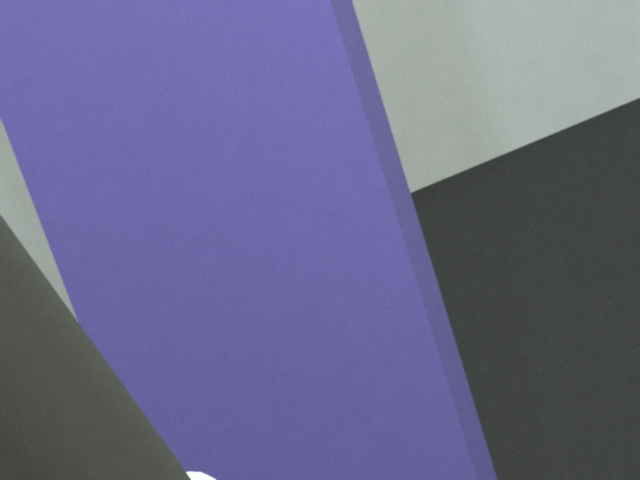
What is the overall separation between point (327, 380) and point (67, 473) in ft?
3.526

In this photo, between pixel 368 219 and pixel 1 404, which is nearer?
pixel 1 404

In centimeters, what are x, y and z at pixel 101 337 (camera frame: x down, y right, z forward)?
(7.3, -16.4, 167.7)

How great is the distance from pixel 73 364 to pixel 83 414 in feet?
0.043

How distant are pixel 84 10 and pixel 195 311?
9.58 inches

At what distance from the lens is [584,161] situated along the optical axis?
2904 millimetres

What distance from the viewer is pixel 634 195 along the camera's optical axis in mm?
2769

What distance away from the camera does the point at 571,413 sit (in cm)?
234.0

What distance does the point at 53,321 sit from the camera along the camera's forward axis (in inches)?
22.47

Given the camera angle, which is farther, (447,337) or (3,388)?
(447,337)

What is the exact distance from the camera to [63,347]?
57.2 centimetres

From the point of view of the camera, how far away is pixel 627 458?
7.315 ft

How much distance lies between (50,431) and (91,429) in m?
0.011

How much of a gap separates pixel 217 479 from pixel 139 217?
0.746 ft

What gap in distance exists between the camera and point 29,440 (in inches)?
22.47

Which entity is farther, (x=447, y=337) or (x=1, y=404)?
(x=447, y=337)

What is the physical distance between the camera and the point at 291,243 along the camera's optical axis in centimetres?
160.0

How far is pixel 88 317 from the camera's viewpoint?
5.484 ft

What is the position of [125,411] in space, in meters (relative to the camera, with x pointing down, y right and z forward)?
(0.045, -0.051, 0.587)

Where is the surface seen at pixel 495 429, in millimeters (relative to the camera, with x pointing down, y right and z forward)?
(200, 185, 2356)

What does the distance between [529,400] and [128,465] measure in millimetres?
1830
